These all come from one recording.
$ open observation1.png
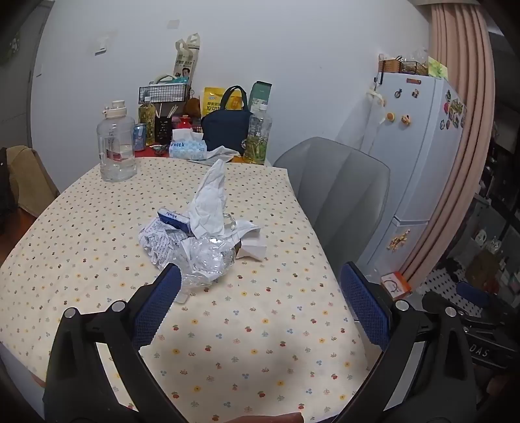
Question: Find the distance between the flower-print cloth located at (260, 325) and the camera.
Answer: Approximately 0.22 metres

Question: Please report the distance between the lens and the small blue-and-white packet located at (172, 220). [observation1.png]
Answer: Approximately 0.27 metres

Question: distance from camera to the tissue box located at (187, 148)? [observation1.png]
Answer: Approximately 0.64 metres

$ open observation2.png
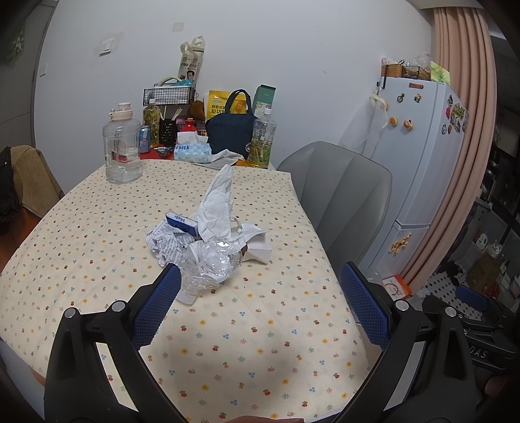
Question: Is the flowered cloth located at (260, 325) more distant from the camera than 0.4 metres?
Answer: Nope

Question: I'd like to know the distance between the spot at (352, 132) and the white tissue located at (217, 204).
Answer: Approximately 1.19 metres

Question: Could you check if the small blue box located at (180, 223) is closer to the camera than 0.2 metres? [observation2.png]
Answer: Nope

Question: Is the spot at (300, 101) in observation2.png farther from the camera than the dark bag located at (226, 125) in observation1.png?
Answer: Yep

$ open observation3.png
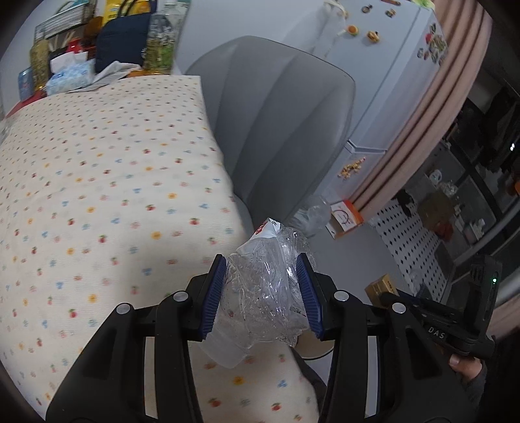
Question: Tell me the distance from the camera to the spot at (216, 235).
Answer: Approximately 0.18 metres

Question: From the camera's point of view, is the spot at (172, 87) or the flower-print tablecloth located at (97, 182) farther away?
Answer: The spot at (172, 87)

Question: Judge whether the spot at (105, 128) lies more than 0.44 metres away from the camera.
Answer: Nope

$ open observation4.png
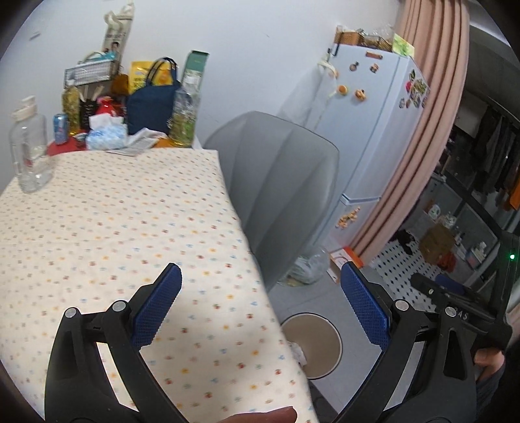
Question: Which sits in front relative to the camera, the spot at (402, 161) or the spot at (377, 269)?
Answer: The spot at (402, 161)

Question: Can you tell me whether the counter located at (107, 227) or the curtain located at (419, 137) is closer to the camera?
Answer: The counter

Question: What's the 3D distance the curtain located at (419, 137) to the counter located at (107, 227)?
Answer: Approximately 1.50 metres

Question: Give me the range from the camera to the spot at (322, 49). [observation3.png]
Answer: Approximately 0.77 metres

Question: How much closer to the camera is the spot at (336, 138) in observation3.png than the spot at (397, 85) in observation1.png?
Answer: 0.46 metres

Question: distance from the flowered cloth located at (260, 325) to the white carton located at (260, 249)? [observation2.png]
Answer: Approximately 0.12 metres

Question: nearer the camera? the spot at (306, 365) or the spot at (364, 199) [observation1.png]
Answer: The spot at (306, 365)

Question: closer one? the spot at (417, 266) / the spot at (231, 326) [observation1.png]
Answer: The spot at (231, 326)

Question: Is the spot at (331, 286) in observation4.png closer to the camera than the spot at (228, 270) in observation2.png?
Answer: Nope

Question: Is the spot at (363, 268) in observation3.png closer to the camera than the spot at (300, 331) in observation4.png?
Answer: Nope

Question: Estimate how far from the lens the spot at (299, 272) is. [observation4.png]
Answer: Approximately 1.09 metres

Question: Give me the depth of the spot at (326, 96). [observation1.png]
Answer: Approximately 1.04 metres

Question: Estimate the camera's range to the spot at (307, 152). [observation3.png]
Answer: Approximately 0.40 metres

